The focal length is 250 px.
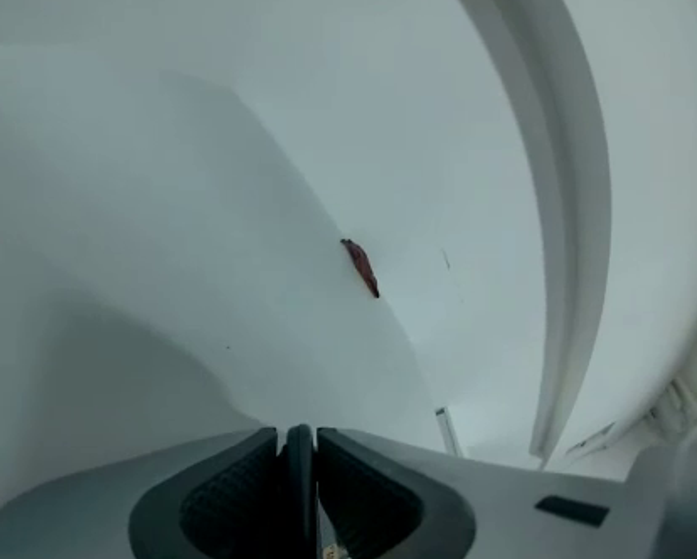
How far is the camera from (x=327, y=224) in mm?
577

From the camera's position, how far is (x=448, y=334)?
891mm

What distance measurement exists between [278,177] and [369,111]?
259 mm

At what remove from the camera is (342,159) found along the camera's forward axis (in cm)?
56.7

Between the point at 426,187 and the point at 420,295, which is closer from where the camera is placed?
the point at 426,187

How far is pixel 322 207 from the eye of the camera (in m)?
0.609

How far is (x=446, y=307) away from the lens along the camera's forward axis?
82.5cm

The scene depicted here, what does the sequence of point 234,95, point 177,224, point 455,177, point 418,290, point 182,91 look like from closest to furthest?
point 177,224 → point 182,91 → point 234,95 → point 455,177 → point 418,290

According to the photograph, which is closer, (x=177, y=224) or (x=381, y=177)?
(x=177, y=224)

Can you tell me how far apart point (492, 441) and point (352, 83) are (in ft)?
6.845

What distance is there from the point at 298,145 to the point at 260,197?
0.271 metres

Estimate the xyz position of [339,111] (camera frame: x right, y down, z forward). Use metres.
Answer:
(-0.007, -0.363, 0.511)

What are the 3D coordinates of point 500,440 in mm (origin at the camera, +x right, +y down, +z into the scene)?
(1126, 1074, 1522)

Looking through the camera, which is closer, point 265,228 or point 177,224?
point 177,224

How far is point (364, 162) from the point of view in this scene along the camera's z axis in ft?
1.892

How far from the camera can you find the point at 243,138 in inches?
15.11

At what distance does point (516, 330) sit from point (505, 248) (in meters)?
0.381

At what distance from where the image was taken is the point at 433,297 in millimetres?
800

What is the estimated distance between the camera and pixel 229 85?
17.43 inches

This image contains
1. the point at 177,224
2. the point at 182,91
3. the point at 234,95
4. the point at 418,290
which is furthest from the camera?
the point at 418,290

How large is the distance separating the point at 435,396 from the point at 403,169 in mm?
975

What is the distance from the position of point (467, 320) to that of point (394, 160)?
1.899 ft

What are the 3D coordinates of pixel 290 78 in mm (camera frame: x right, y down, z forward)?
(-100, -427, 459)
